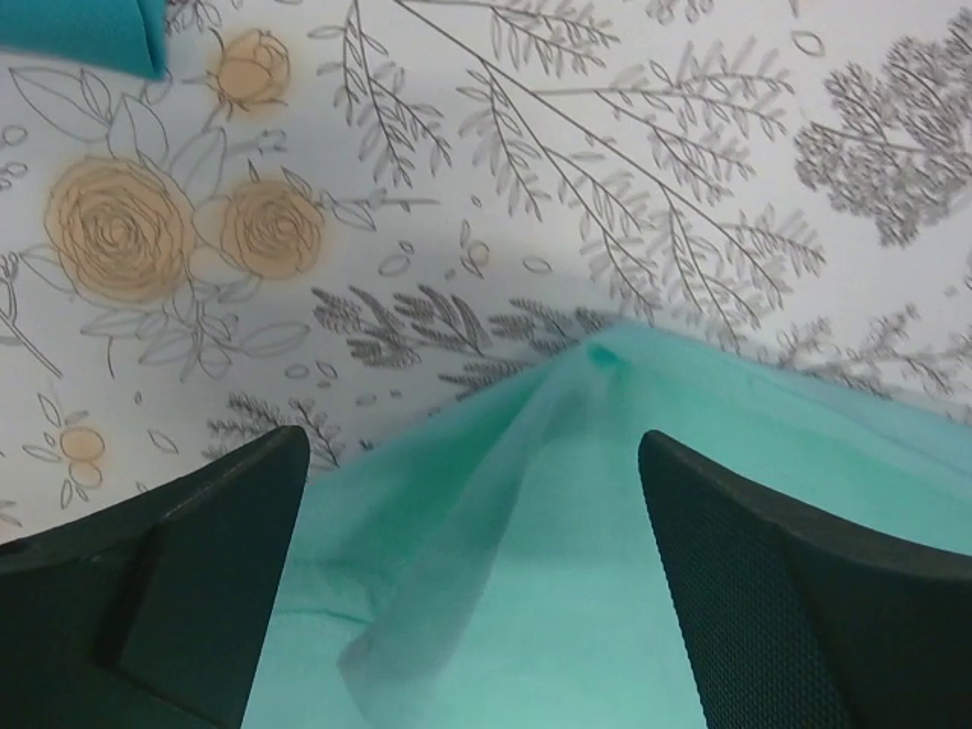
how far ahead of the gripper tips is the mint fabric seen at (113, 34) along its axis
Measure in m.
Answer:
Around 0.065 metres to go.
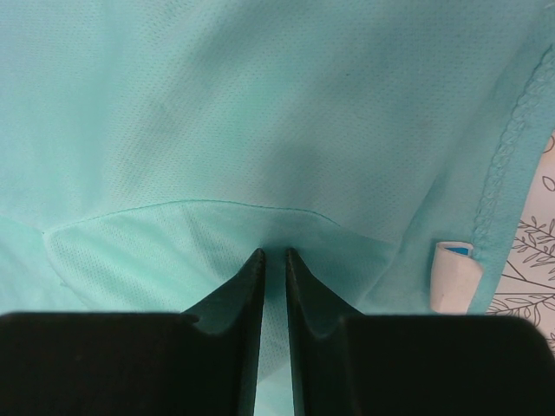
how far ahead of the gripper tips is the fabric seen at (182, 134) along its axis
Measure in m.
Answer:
Around 0.025 metres to go.
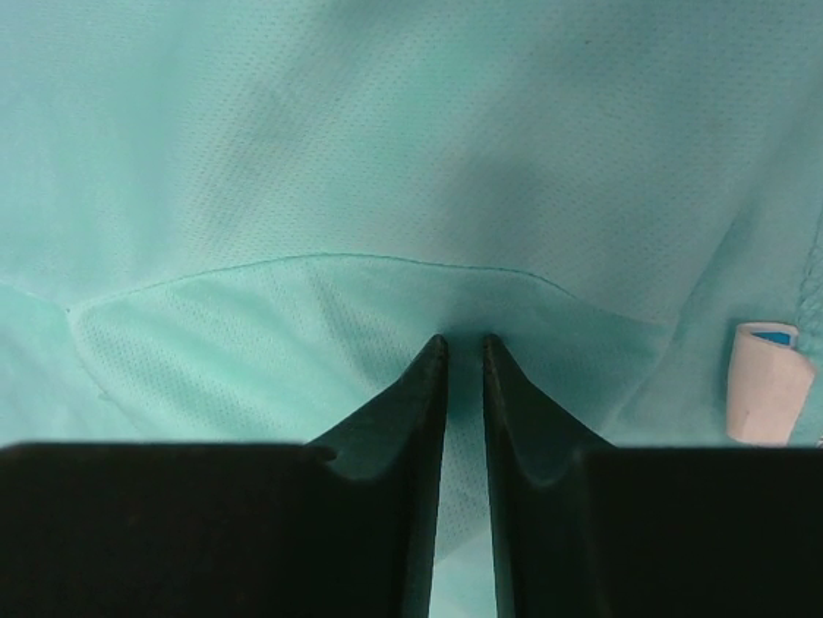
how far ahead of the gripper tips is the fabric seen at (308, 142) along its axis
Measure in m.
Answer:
Around 0.028 metres to go.
